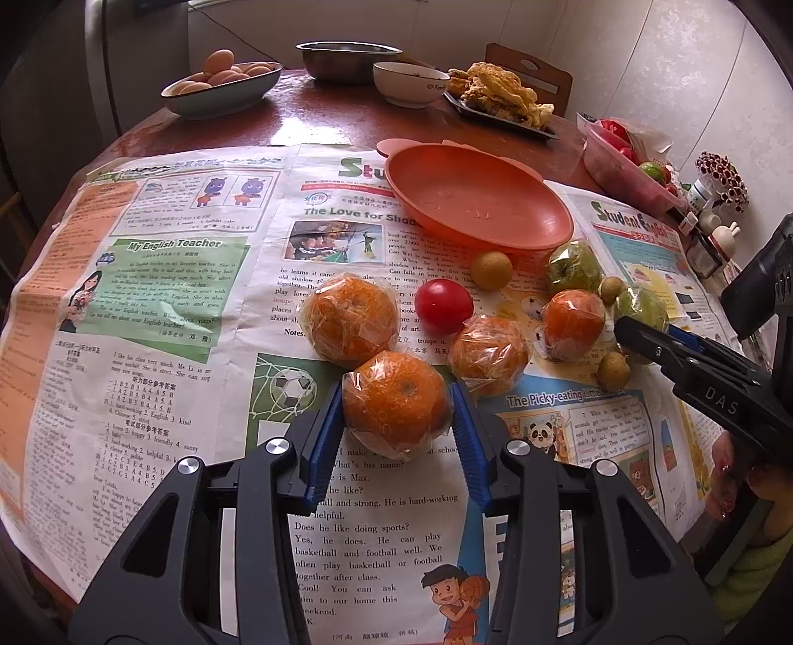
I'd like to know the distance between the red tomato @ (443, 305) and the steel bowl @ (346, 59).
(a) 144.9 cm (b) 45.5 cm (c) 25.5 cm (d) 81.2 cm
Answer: b
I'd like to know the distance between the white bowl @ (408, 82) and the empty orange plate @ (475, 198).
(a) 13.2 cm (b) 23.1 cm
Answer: b
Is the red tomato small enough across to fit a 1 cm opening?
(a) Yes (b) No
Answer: b
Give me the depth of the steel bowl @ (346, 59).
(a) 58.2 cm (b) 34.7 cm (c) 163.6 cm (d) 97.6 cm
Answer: b
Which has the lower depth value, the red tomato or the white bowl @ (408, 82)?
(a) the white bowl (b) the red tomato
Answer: b
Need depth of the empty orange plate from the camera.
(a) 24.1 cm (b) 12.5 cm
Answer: a
